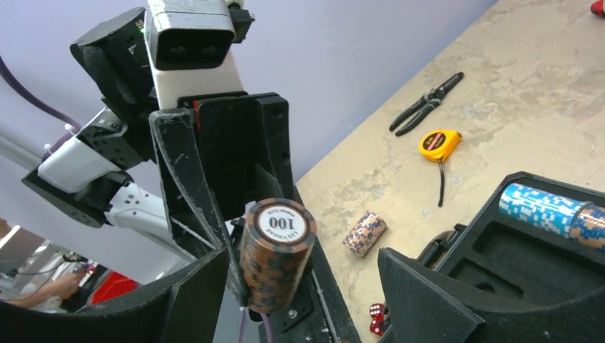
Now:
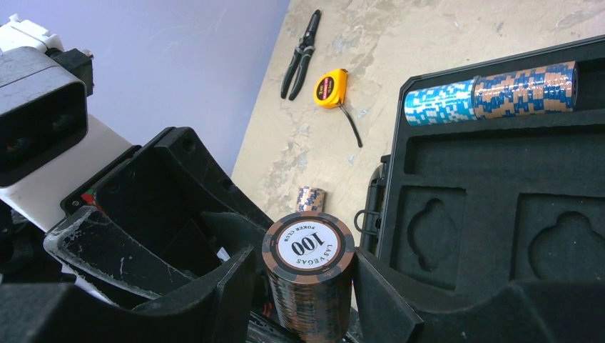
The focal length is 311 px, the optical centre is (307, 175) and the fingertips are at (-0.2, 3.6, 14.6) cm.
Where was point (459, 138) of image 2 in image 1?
[540, 246]
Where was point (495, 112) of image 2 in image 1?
[591, 241]
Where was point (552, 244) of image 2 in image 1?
out of view
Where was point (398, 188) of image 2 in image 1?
[459, 257]
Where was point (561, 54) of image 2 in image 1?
out of view
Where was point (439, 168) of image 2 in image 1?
[507, 261]
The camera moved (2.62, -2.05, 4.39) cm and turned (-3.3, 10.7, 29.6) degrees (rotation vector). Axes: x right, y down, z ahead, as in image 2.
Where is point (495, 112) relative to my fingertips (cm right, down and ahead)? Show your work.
Match in image 1: (591, 241)
Lens distortion: small
Without the rotation = (591, 241) rotated by (3.3, -10.7, -29.6) degrees = (493, 100)
Shift in y = 100 - 112 = -12 px
Pixels from centre = 100 - 175 = -75 px
Depth = (focal length * move down - pixels from centre * move ahead) / shift = (311 * (-2.05) - (-75) * 4.39) / (-12) = (-637.55 - (-329.25)) / (-12) = -308.3 / (-12) = 25.7 cm
Right of the camera ≈ 15.7 cm
Down from the camera ≈ -5.3 cm
From the fingertips = (right, down, depth) - fingertips = (15.7, -5.3, 25.7) - (-0.2, 3.6, 14.6) = (15.9, -8.9, 11.1) cm
Is that point where the fingertips would close? no
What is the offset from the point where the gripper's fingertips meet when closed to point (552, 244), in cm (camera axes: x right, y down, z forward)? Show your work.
Match in image 1: out of view, so can't triangulate
Depth by eye ≈ 23.8 cm
Right of the camera ≈ 19.0 cm
Down from the camera ≈ 5.3 cm
From the fingertips = (right, down, depth) - fingertips = (19.0, 5.3, 23.8) - (-0.2, 3.6, 14.6) = (19.2, 1.7, 9.2) cm
Is that point where the fingertips would close? no
